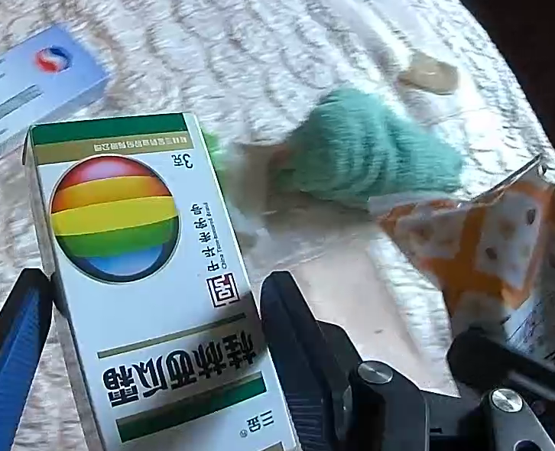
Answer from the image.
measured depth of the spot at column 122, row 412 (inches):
3.9
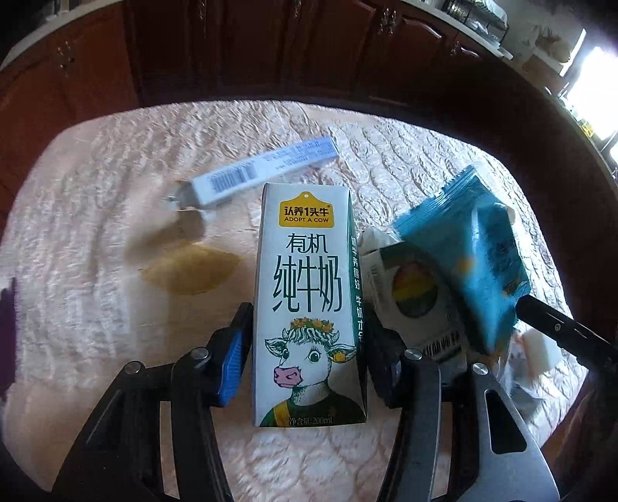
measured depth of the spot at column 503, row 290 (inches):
3.0
